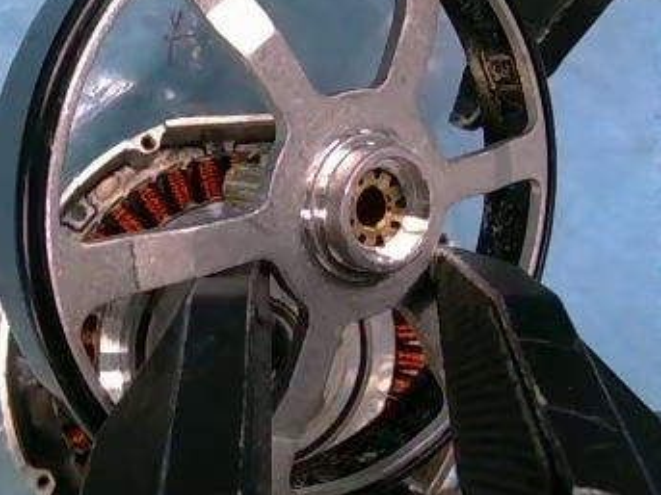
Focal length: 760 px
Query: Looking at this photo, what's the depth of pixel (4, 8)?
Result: 5.9 inches
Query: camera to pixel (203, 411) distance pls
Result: 2.6 inches
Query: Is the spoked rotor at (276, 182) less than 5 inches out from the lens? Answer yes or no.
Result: Yes
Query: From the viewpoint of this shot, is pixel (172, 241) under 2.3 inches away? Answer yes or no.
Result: No
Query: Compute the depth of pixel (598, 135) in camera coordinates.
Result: 8.1 inches
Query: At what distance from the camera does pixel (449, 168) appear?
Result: 4.0 inches
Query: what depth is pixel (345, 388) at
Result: 4.3 inches
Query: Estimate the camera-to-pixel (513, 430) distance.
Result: 2.9 inches
